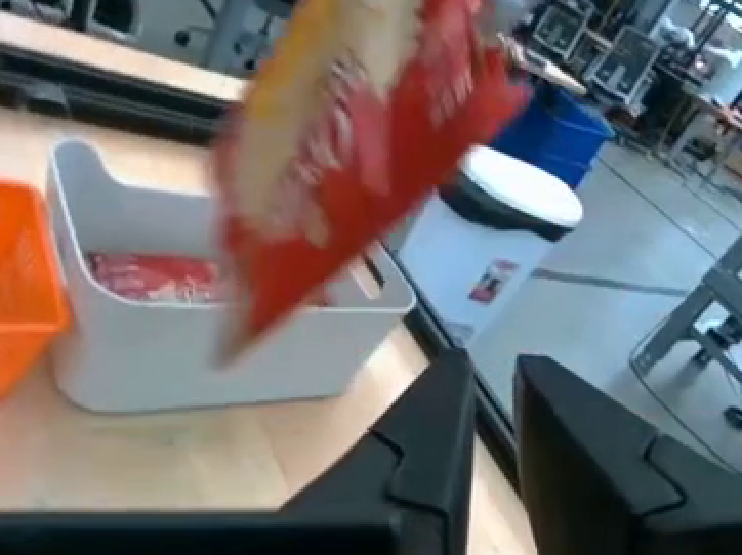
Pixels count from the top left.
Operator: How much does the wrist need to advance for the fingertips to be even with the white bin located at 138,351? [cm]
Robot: 18
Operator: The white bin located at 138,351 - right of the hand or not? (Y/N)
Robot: N
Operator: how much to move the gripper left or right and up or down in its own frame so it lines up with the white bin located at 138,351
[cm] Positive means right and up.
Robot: (-14, -9)
